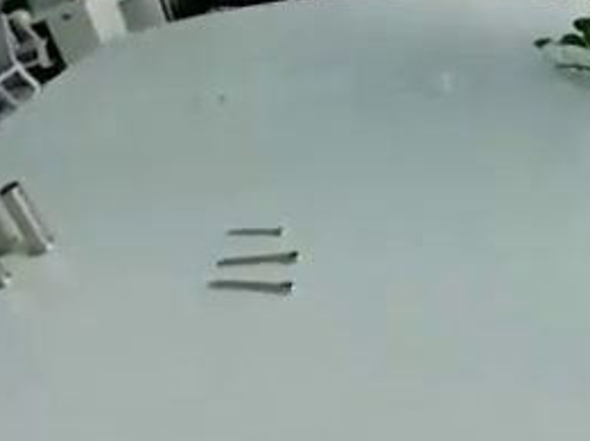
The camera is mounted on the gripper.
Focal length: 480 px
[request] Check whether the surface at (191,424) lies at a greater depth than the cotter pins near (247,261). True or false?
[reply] false
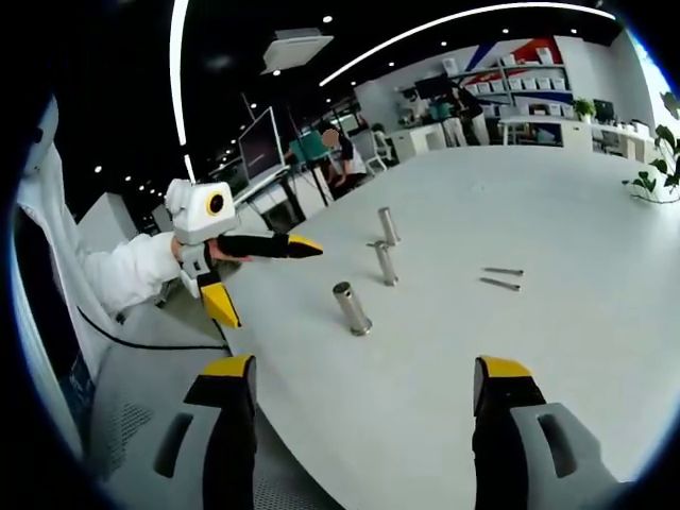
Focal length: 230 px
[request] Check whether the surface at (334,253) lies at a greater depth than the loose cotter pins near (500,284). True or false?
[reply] true
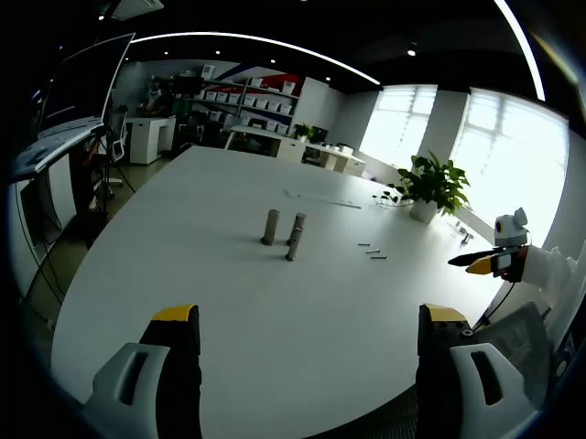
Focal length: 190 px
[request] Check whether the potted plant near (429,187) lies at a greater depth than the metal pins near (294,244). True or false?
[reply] true
